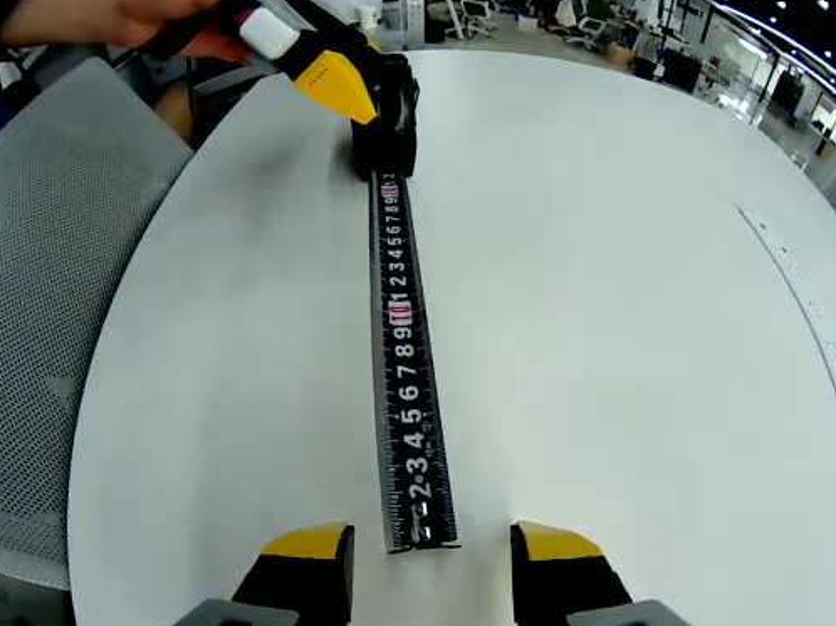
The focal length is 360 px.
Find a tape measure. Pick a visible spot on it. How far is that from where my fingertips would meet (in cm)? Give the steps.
Where the fingertips would meet: at (432, 522), depth ≈ 12.5 cm
Tape measure: at (417, 494), depth ≈ 12.3 cm
Forward = object depth - fingertip depth = 12.3 - 12.5 = -0.2 cm
Right of the fingertips ≈ -0.6 cm
Down from the fingertips ≈ -1.3 cm
Total distance = sqrt(forward^2 + right^2 + down^2) = sqrt((-0.2)^2 + (-0.6)^2 + (-1.3)^2) = 1.4 cm
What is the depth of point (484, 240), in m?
0.201
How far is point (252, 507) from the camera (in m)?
0.135
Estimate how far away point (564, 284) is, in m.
0.185
